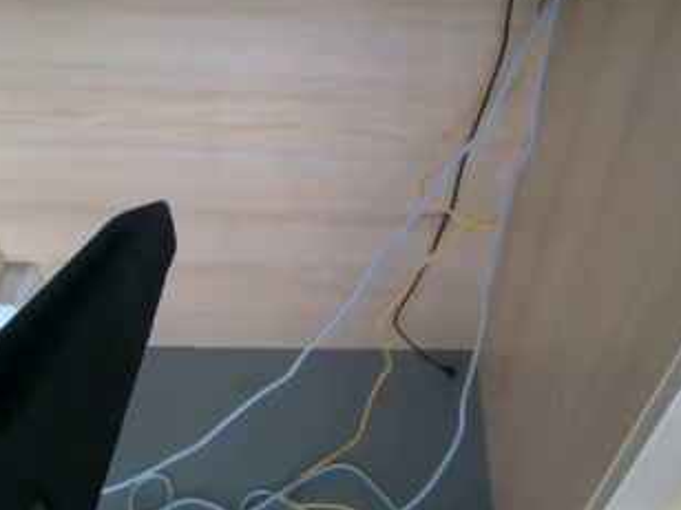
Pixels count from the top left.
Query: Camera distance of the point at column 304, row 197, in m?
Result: 1.050
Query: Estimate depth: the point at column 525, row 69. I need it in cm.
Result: 85.3
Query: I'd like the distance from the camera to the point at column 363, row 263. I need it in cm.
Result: 113.7
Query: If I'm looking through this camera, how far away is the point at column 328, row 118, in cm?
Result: 95.1
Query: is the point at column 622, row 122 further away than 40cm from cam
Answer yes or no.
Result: yes
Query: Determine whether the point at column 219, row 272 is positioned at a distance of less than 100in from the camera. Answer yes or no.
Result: yes
